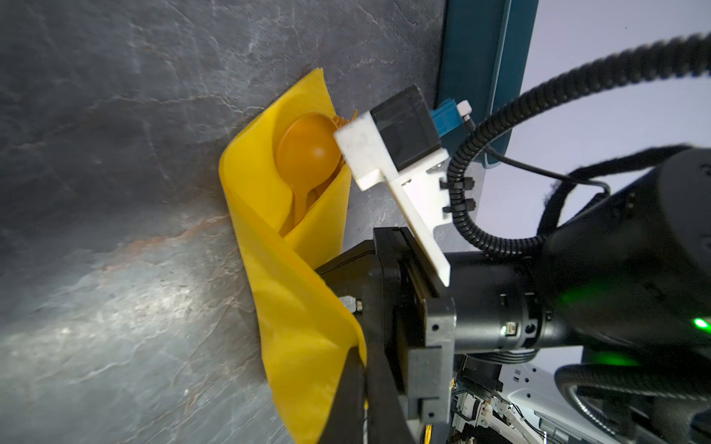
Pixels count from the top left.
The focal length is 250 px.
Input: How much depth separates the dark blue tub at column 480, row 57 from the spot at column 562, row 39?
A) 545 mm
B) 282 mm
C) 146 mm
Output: B
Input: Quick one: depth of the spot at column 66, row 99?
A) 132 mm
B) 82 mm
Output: B
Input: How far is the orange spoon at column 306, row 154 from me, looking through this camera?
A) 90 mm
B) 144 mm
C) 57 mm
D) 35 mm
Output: B
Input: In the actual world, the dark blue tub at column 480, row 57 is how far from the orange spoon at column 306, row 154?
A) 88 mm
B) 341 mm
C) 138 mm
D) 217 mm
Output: D
